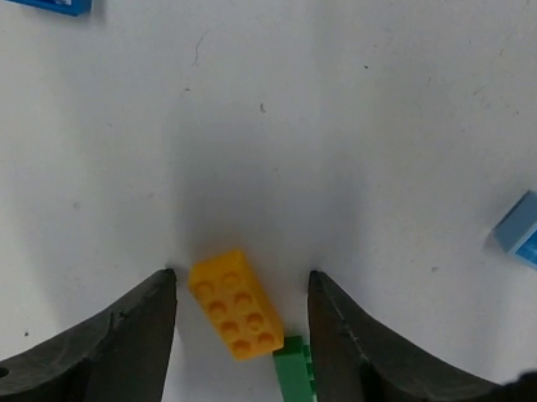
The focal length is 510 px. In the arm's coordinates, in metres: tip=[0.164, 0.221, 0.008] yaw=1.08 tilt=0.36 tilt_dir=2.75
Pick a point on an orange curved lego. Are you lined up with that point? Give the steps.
Orange curved lego: at (226, 287)
Where the gripper would land: (239, 282)
Offset right in the picture ≈ -0.004 m
Offset up in the picture ≈ 0.005 m
Picture right, in the arm's axes = (cos(yaw), sin(yaw)) = (cos(1.08), sin(1.08)) = (0.471, 0.882)
Picture up, in the arm's axes = (-sin(yaw), cos(yaw)) = (-0.882, 0.471)
Move = offset right × picture right + offset up × picture up = -0.004 × (0.471, 0.882) + 0.005 × (-0.882, 0.471) = (-0.006, -0.001) m
Target = tip + move = (0.164, 0.221) + (-0.006, -0.001) = (0.158, 0.220) m
Distance to move = √((-0.006)² + (-0.001)²) = 0.006 m
Lined up (within 0.02 m)? 0.006 < 0.02, so yes
